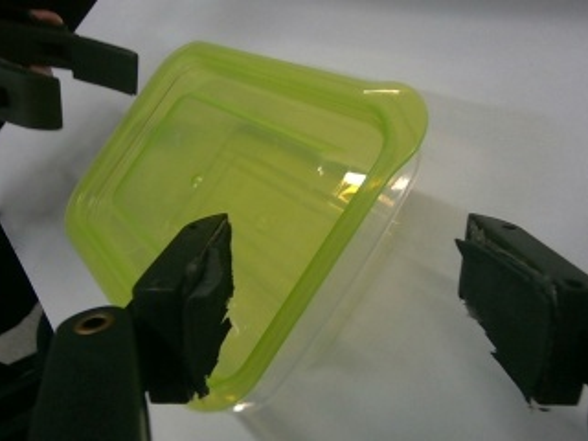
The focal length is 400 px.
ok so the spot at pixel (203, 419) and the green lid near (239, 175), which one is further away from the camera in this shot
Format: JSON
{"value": "green lid near (239, 175)"}

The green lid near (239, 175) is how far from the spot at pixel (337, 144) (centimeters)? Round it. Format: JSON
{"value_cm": 6}

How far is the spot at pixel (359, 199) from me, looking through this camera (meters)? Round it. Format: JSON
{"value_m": 0.16}

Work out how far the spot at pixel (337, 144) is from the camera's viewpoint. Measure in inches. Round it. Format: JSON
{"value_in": 7}

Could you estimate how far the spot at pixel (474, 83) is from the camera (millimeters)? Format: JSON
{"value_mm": 163}

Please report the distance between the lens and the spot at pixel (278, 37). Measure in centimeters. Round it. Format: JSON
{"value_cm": 25}

